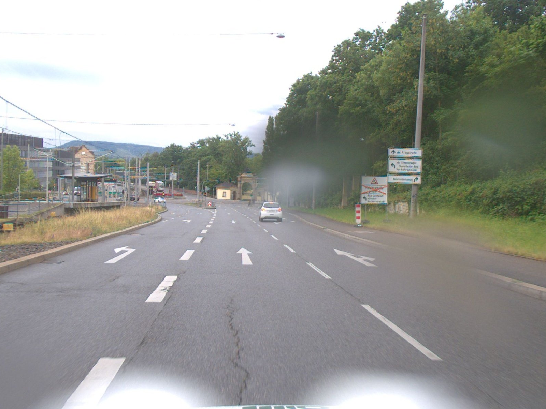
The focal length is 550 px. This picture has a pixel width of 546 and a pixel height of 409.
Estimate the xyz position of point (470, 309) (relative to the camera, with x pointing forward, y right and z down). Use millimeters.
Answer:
(8316, 2935, 1501)

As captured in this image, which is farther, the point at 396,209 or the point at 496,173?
the point at 396,209

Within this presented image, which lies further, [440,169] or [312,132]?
[312,132]

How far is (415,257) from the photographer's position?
1561cm

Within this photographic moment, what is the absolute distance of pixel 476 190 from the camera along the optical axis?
28083 millimetres

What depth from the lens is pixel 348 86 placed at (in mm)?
69849

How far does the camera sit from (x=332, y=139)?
70.8 meters

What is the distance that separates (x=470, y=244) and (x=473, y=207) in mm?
10877

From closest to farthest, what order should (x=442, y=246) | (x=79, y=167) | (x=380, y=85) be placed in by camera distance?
(x=442, y=246) → (x=380, y=85) → (x=79, y=167)

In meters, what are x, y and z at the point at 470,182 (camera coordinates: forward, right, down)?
(32.56, 11.52, -1.25)

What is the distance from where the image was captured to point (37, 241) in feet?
63.5

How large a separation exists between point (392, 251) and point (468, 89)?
80.7ft

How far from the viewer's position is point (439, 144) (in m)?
39.0

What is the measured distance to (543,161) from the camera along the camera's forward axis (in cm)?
2547

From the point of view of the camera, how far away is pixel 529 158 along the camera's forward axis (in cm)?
2636

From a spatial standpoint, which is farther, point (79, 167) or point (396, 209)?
point (79, 167)

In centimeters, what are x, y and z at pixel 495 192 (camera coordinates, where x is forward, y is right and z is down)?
(2599, 1037, -52)

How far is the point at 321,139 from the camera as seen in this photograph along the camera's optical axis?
229 feet

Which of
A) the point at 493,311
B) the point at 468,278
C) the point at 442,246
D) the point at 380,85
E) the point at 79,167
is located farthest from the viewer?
the point at 79,167

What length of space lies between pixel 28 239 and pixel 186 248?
21.1ft

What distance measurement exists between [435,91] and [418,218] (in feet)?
39.9

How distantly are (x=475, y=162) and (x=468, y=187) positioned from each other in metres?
1.69

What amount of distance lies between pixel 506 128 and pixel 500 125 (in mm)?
2795
